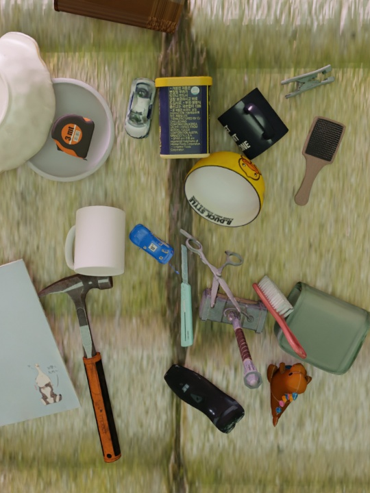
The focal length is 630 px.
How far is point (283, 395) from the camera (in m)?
0.931
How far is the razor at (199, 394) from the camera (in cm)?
99.1
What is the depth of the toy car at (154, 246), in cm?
95.4
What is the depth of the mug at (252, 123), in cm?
89.4
